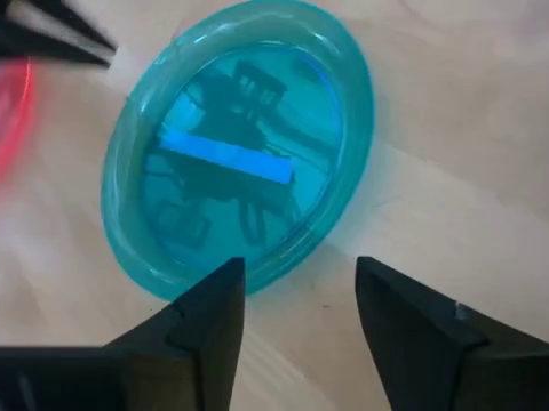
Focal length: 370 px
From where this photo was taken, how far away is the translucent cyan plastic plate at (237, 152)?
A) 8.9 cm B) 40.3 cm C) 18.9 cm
C
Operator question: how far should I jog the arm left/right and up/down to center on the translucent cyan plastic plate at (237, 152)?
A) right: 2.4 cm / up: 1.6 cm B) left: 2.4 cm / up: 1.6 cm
B
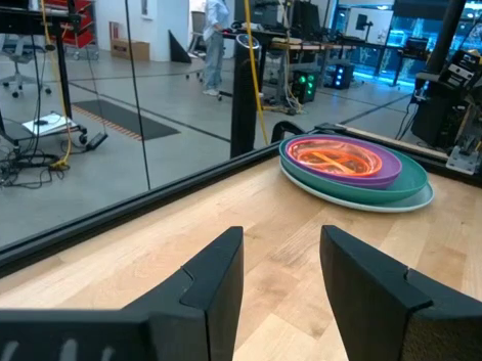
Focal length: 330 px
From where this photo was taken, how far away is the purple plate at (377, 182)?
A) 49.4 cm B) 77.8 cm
A
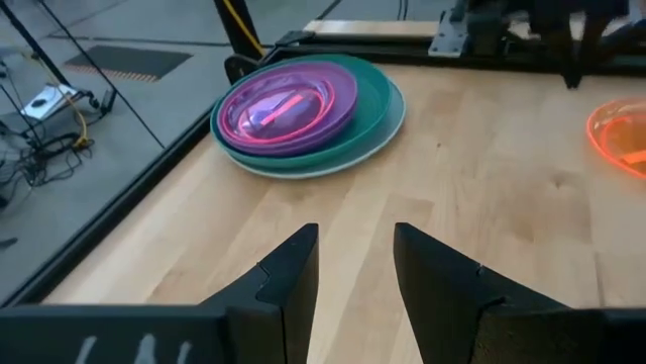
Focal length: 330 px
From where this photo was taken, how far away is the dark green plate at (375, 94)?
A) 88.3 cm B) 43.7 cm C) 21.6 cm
B
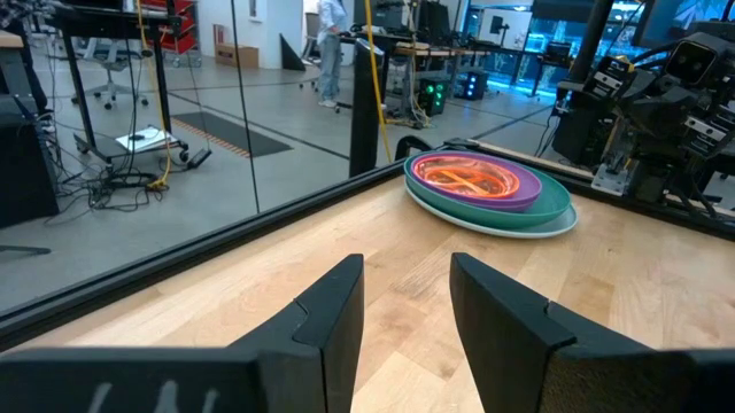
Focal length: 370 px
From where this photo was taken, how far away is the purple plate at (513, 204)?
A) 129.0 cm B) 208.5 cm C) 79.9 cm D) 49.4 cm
D
